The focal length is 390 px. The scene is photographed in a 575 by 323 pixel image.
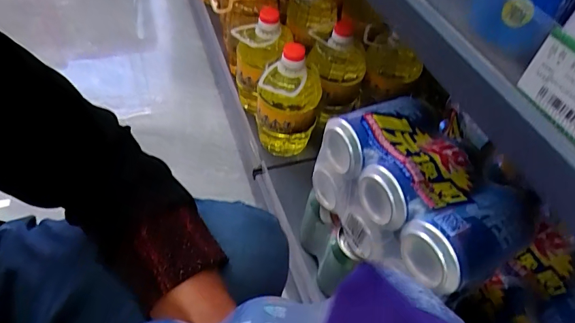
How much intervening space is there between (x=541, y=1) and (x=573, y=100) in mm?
67

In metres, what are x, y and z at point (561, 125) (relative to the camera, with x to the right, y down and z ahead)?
(0.148, -0.019, 0.214)

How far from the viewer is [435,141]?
38.6 cm

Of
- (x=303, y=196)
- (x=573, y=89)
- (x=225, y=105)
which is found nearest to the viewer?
(x=573, y=89)

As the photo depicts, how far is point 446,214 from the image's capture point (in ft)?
1.092

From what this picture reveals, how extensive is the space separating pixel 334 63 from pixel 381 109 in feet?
0.856

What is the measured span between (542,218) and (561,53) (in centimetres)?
21.8

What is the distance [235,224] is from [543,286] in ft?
1.015

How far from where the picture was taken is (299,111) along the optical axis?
1.892ft

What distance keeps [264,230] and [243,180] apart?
1.398 ft

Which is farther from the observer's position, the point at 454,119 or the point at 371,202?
the point at 454,119

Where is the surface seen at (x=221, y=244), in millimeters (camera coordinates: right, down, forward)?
(-56, 70, 334)

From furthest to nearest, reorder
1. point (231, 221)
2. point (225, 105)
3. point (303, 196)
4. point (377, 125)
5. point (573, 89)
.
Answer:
1. point (225, 105)
2. point (303, 196)
3. point (377, 125)
4. point (231, 221)
5. point (573, 89)

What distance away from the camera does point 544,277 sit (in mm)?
392

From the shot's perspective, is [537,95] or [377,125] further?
[377,125]

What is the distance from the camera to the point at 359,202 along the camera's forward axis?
0.398 meters

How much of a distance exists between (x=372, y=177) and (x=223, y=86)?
57.1 cm

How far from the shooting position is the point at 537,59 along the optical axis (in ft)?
0.721

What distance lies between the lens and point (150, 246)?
0.935 ft

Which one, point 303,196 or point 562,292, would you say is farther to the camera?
point 303,196

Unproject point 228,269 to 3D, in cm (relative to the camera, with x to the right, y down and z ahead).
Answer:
(-4.8, 8.7, 31.7)

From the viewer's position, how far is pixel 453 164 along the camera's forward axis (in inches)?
14.55

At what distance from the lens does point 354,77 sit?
2.262 feet
